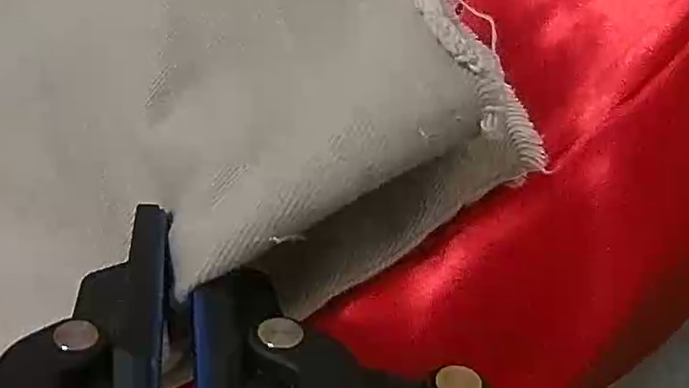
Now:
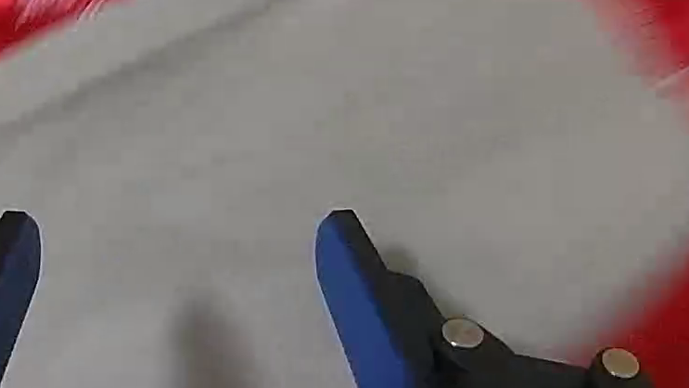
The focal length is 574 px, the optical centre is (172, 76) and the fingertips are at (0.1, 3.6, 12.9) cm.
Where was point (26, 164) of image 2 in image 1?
out of view
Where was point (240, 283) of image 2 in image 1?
[4, 204]
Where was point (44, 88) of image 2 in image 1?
out of view
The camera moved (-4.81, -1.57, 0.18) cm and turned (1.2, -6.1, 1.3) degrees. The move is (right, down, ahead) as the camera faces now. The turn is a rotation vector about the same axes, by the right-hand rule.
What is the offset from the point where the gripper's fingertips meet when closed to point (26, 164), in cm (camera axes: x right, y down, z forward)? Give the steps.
Match in image 1: out of view, so can't triangulate
Depth by eye: about 18.6 cm
Right of the camera: about -4.9 cm
Down from the camera: about 2.9 cm
From the fingertips = (right, down, depth) - fingertips = (-4.9, 2.9, 18.6) - (0.1, 3.6, 12.9) = (-5.0, -0.7, 5.7) cm
Between the fingers? no
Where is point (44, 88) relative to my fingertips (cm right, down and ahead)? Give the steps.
Match in image 1: out of view, so can't triangulate
Depth by eye: about 19.5 cm
Right of the camera = (x - centre x) * depth / focal length = (44 - 172) * 19.5 / 574 = -4.3 cm
Down from the camera = (y - centre y) * depth / focal length = (88 - 76) * 19.5 / 574 = 0.4 cm
From the fingertips = (right, down, depth) - fingertips = (-4.3, 0.4, 19.5) - (0.1, 3.6, 12.9) = (-4.4, -3.2, 6.6) cm
Between the fingers? no
